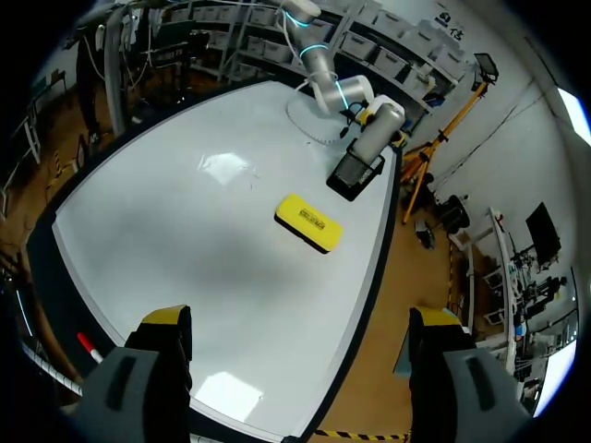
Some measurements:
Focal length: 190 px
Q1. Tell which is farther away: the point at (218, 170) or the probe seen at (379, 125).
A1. point at (218, 170)

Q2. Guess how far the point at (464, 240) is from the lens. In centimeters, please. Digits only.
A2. 200.0

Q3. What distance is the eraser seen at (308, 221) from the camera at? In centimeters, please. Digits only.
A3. 30.9

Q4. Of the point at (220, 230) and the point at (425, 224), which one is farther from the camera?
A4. point at (425, 224)

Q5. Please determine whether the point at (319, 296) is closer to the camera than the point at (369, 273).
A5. Yep.

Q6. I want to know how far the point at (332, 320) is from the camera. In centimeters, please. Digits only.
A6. 26.5

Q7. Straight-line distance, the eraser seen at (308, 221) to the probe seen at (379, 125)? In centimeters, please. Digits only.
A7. 19.9

